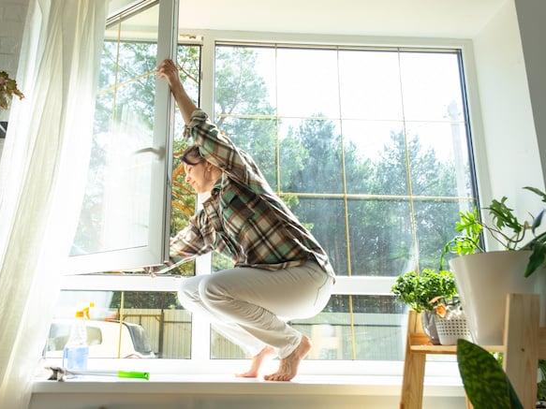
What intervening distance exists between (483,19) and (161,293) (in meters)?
1.96

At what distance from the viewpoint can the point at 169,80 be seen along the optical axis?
1759 mm

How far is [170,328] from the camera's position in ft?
7.02

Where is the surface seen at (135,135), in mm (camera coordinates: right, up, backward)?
(-484, 244, -1809)

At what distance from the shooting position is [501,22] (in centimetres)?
240

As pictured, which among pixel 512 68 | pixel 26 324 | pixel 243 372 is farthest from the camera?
pixel 512 68

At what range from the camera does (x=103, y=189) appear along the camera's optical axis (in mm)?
1806

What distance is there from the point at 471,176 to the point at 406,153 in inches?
13.3

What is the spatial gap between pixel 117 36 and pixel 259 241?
0.94 meters

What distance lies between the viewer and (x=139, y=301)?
84.2 inches

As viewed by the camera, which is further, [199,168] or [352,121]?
[352,121]

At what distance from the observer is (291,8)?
239cm

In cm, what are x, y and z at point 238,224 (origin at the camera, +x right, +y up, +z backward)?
(-12, -7, -184)

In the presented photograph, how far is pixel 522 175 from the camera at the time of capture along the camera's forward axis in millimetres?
2254

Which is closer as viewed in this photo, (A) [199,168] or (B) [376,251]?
(A) [199,168]

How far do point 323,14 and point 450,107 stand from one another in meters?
0.78

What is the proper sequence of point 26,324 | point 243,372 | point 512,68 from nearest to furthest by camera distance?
point 26,324
point 243,372
point 512,68

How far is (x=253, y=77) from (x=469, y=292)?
1.57m

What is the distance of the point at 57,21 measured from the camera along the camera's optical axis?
1.81 metres

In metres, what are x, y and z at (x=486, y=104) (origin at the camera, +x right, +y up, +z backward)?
(1.03, 0.48, -2.52)

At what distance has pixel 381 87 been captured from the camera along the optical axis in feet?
8.42

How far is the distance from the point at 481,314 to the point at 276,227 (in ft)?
2.51

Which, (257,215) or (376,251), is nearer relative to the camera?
(257,215)
